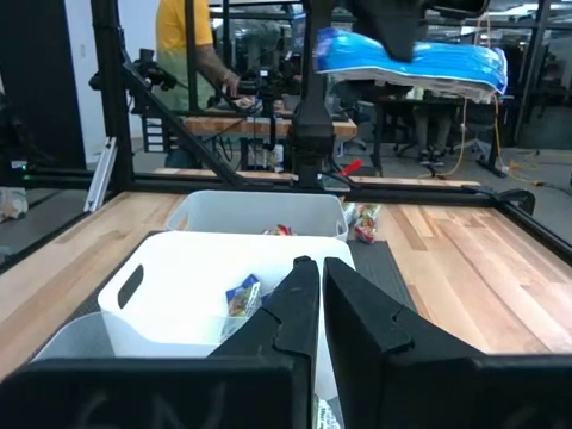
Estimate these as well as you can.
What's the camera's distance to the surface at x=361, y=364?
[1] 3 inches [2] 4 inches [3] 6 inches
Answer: [1]
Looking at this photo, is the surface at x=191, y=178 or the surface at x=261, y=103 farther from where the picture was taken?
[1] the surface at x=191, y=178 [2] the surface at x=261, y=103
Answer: [2]
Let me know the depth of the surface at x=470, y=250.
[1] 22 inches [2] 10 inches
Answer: [1]
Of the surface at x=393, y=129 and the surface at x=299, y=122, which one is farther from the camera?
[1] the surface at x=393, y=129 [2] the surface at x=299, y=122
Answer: [1]
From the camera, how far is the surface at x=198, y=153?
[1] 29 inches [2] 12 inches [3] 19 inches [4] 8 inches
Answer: [1]
